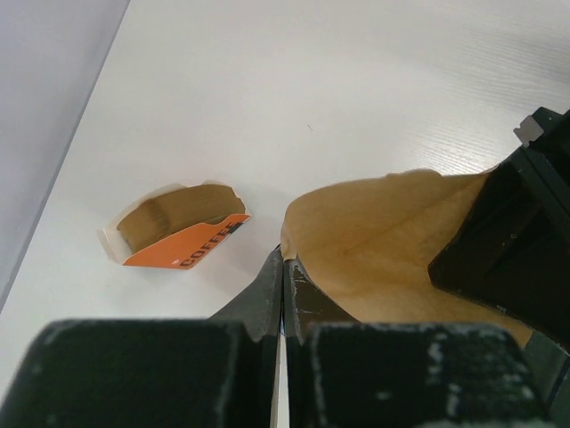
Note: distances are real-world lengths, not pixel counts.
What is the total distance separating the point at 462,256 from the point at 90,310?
58.4cm

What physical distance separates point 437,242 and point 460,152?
32.7 centimetres

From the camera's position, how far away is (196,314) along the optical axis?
0.51 meters

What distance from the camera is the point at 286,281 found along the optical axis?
0.353ft

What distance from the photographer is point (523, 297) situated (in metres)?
0.12

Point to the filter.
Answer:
(383, 242)

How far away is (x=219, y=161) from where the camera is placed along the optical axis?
52.1 centimetres

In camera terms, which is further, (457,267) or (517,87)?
(517,87)

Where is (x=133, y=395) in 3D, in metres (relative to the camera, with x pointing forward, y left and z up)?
(0.031, 0.014, -0.016)

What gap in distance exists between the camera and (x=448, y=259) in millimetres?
159

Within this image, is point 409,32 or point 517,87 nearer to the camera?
point 517,87

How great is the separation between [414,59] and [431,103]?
66 mm

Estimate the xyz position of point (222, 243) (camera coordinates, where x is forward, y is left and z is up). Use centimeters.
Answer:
(50.9, 9.6, -3.9)

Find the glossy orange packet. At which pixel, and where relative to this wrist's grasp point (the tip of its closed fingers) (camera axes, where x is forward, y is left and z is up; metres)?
[183,242], offset (0.283, 0.129, -0.014)

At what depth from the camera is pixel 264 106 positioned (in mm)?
510

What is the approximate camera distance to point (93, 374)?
0.104ft

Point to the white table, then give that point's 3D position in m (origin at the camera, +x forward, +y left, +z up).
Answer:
(356, 80), at (0.477, -0.094, 0.187)

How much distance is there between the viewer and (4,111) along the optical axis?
0.51 metres

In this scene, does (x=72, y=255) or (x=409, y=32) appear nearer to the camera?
(x=409, y=32)

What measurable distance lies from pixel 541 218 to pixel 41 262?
2.312 ft
